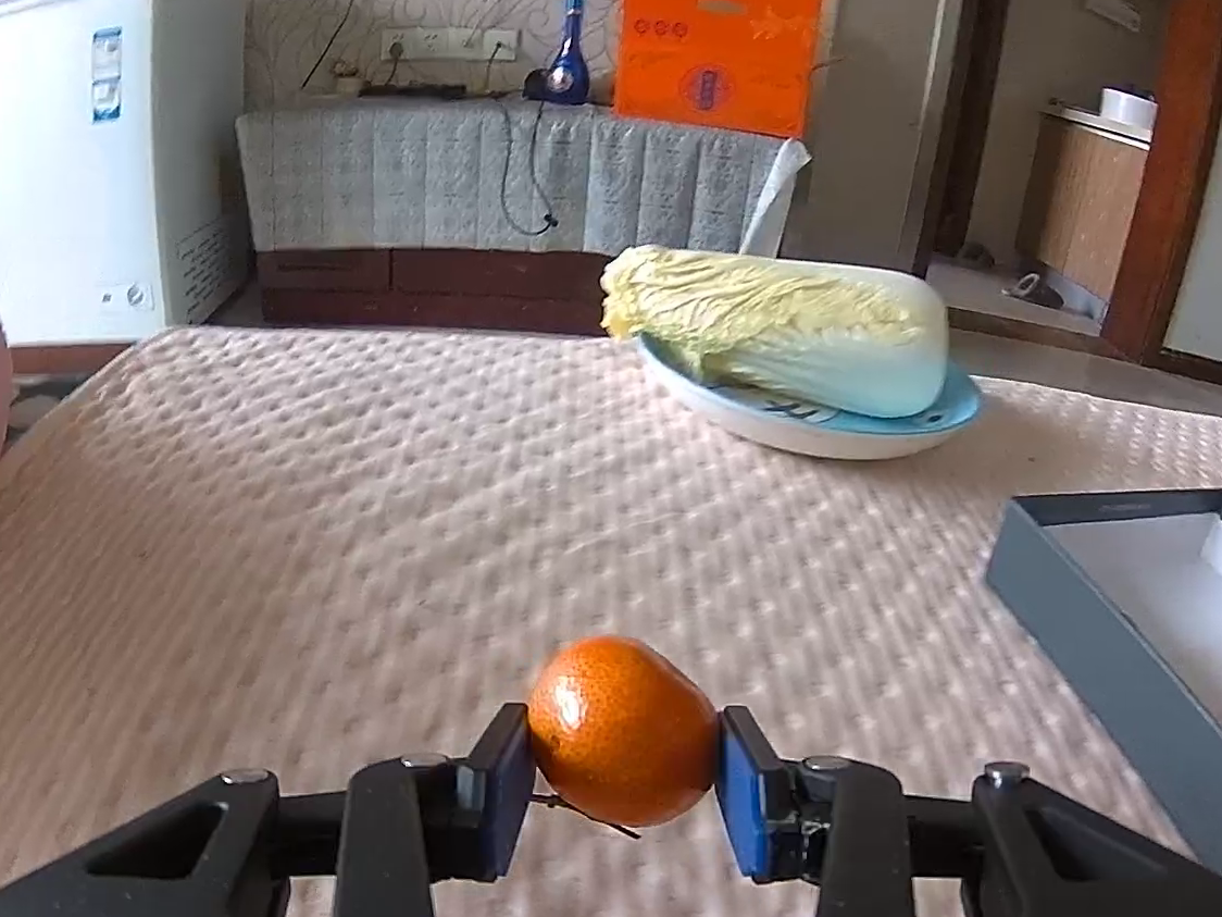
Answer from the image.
> Suppose a gap were cut just big enough for the box near (722, 37) to drop through. Could the orange near (625, 739) be dropped through it?
A. yes B. no
A
> False or true: the box near (722, 37) is not larger than the orange near (625, 739) in real life?
A. false B. true
A
